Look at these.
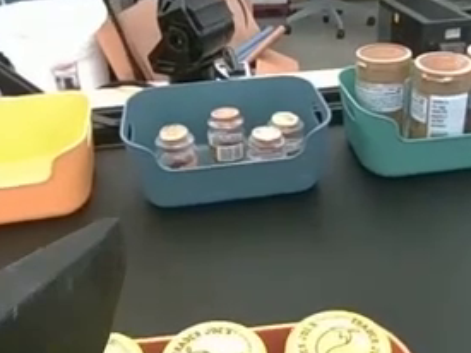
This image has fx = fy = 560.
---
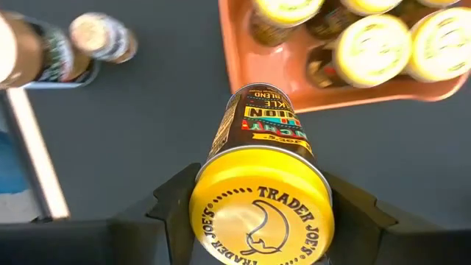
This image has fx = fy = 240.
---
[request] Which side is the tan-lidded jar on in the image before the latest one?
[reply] Right.
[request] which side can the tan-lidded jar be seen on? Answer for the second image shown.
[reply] Left.
